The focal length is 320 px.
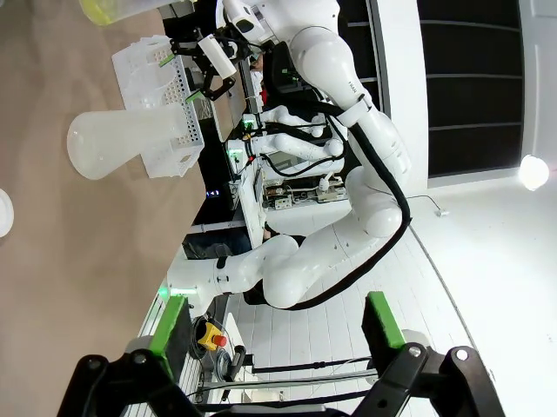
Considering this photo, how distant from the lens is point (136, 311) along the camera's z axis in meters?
0.485

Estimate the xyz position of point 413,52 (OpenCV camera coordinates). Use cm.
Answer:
(179.1, -213.0, 349.8)

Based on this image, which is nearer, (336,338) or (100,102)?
(100,102)

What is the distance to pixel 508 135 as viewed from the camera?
4.050 m

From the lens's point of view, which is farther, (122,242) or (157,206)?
(157,206)

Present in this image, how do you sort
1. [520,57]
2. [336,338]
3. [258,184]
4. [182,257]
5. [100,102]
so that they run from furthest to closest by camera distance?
[520,57] > [336,338] > [258,184] > [182,257] > [100,102]

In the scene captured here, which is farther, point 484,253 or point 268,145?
point 484,253

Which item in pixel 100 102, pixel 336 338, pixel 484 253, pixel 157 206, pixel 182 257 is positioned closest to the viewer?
pixel 100 102

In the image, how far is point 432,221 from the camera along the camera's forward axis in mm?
3834

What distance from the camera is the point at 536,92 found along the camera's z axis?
3.517 m

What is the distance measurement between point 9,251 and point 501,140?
5.646 meters

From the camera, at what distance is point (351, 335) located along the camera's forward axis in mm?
2729

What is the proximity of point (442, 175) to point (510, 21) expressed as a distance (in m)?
2.817

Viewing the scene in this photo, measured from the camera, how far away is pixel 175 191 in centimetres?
73.9

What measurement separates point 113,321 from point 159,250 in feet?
0.705

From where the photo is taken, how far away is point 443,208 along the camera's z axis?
13.271ft

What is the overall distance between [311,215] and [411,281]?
189.5 cm

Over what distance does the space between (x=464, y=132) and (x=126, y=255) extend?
4.915 metres

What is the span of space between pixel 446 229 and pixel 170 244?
382.1 centimetres

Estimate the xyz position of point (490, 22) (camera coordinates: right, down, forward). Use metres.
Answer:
(3.078, -2.784, 3.181)

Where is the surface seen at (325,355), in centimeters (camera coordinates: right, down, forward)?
(43.2, 126.1, 259.8)

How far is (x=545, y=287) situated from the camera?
2384 mm

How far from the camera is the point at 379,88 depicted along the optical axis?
3960 millimetres
